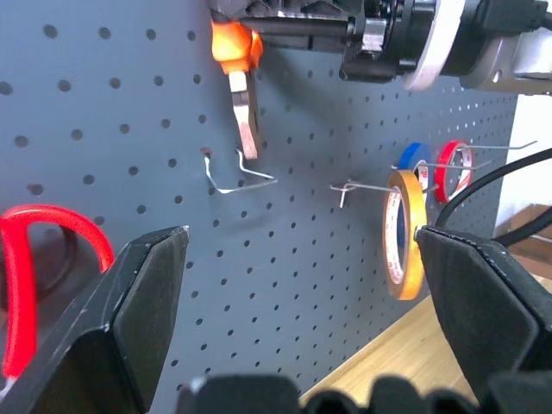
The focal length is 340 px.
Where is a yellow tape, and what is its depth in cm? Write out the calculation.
Location: (405, 276)
Edge pixels: (404, 171), (404, 299)
Size in pixels = 299 − 171 = 128 px
Actual size ≈ 9.9 cm
Depth = focal length × actual size / size in pixels = 340 × 9.9 / 128 = 26.3 cm
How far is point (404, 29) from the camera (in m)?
0.156
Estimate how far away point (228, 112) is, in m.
0.234
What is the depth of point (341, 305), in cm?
36.9
